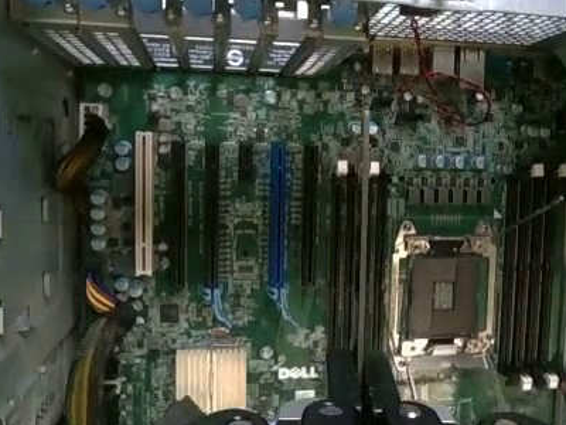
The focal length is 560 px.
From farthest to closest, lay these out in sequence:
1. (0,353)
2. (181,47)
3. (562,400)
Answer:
(562,400)
(181,47)
(0,353)

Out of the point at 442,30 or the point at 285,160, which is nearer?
the point at 442,30

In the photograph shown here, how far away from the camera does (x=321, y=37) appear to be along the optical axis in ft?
0.83

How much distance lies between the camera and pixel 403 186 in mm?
374

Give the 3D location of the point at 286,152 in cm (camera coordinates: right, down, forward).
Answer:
(0.3, -3.9, 36.2)

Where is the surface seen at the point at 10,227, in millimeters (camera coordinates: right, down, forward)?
(-117, 6, 244)

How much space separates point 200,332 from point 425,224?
166 millimetres

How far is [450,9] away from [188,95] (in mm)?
186

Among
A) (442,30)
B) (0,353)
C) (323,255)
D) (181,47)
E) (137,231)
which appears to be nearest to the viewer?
(0,353)

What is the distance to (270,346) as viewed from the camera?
1.214 ft

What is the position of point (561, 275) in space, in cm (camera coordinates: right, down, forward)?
(20.3, 4.6, 39.6)

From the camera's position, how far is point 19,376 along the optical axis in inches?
10.12

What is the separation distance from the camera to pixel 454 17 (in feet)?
0.77

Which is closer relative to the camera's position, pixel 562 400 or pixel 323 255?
pixel 323 255

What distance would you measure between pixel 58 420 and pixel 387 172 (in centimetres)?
24.5

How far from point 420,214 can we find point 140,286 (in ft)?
0.62

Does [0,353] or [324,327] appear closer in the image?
[0,353]

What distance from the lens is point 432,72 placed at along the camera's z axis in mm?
351

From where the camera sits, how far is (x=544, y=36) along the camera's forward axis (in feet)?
0.89

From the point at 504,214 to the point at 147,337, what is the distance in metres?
0.26

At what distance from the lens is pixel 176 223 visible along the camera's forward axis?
0.35 m

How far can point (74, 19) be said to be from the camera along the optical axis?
235 millimetres

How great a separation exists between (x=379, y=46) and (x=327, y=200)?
0.339 feet
